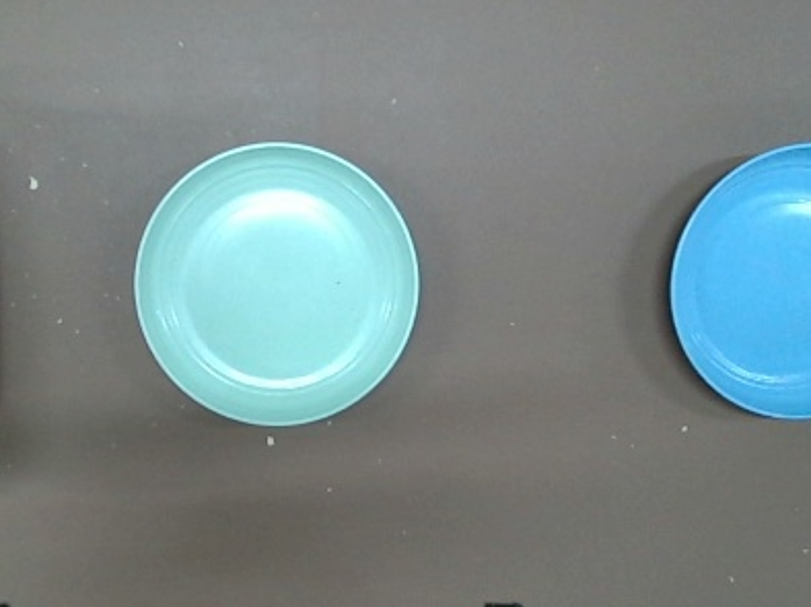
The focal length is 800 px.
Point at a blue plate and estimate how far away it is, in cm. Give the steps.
Location: (809, 260)
Endpoints: (807, 145), (807, 416)
Size in pixels = 416 - 145 = 271 px
Physical size ≈ 19.5 cm
Distance from the camera = focal length * physical size / size in pixels = 800 * 19.5 / 271 = 57.6 cm
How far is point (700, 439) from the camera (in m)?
0.598
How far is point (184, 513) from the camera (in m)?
0.599
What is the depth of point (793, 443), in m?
0.599
